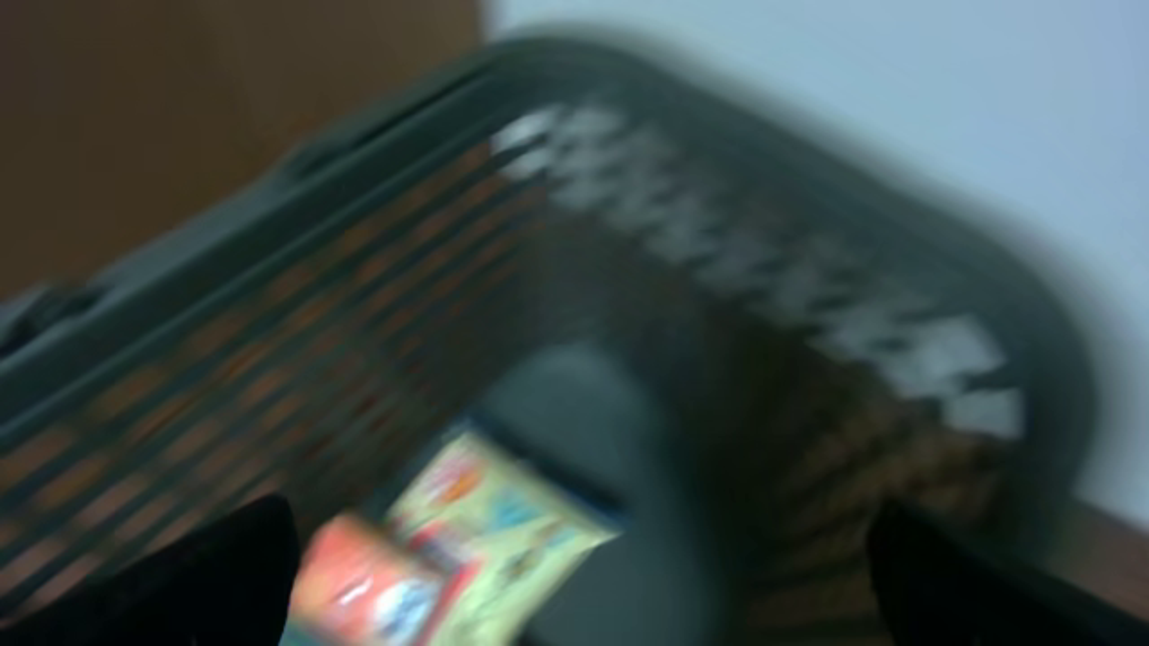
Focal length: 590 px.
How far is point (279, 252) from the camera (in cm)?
23.2
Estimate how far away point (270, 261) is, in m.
0.230
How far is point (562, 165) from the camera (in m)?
0.317
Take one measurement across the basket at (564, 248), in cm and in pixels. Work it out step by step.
Actual span ~ 37.2 cm
Edges: (13, 332), (1085, 348)
Span in the image = sqrt((1085 - 13)**2 + (348 - 332)**2) = 1072 px
